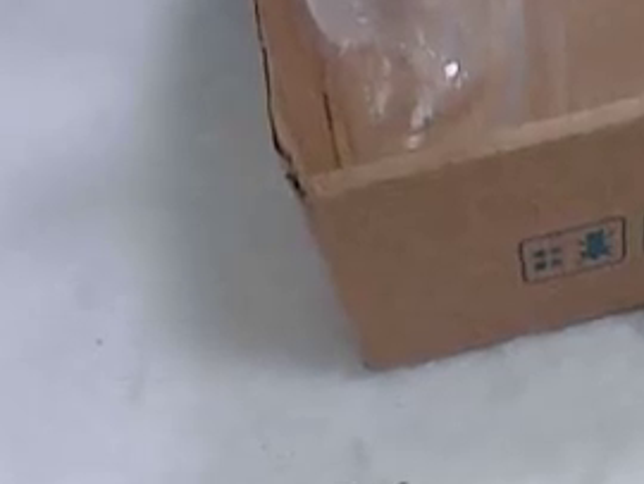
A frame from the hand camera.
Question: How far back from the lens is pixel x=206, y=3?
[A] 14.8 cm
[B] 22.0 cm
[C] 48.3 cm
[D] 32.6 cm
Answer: [D]

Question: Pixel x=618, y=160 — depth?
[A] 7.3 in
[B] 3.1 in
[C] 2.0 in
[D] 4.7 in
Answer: [A]

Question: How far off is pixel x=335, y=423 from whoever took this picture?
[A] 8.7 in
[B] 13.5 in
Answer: [A]

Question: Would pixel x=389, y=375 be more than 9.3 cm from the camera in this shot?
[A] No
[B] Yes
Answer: [B]

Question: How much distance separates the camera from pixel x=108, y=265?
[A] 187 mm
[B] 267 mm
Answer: [B]

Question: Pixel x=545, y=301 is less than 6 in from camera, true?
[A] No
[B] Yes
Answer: [A]

